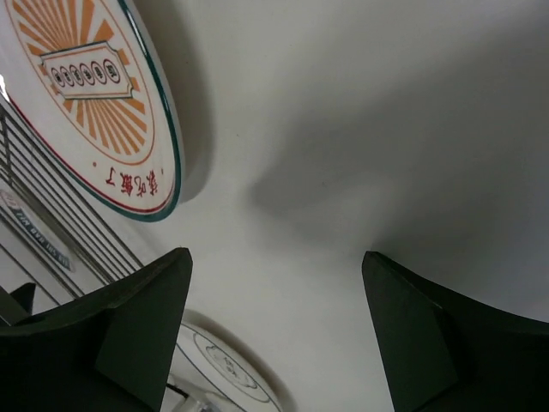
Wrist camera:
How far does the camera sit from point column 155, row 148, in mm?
185 mm.
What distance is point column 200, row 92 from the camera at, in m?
0.149 m.
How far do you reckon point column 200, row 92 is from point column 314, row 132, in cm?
5.8 cm.
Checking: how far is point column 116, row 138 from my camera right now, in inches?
8.6 in.
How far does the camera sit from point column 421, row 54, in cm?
9.0 cm.
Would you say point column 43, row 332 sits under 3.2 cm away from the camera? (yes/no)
No.
